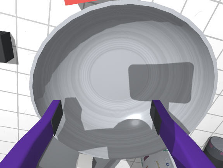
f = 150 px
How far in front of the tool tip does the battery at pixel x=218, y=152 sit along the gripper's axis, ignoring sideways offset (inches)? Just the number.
0.8
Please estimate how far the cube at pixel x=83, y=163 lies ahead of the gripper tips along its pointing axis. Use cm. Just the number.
2.8
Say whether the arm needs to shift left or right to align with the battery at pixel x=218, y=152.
right
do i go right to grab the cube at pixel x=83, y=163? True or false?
false
